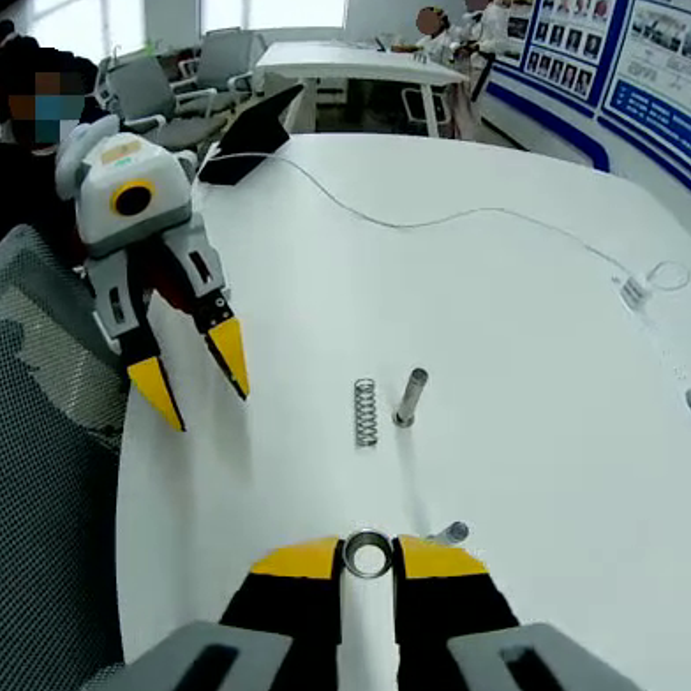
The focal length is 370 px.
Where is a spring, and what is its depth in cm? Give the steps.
Location: (365, 386)
Edges: (366, 379), (366, 445)
Size in the image = 445 - 379 = 66 px
Real size ~ 5.1 cm
Distance = focal length * real size / size in the image = 370 * 5.1 / 66 = 28.6 cm
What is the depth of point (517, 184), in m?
0.59
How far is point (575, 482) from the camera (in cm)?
25.9
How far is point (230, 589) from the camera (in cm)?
19.1
